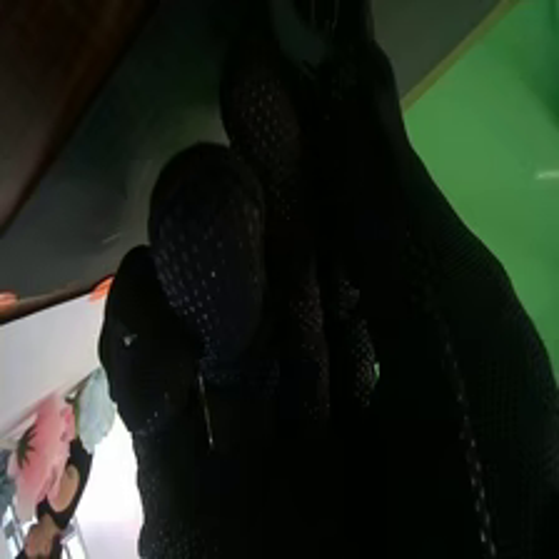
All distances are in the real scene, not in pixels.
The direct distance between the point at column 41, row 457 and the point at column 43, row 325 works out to 13.4 centimeters.
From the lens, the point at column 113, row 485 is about 278.2 centimeters away.
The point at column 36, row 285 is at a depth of 9.2 centimeters.
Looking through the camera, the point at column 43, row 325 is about 11.7 centimeters away.
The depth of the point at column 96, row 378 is 26.1 centimeters.
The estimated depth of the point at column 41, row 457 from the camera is 20.6 centimeters.
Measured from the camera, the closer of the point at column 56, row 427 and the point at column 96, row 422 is the point at column 56, row 427.
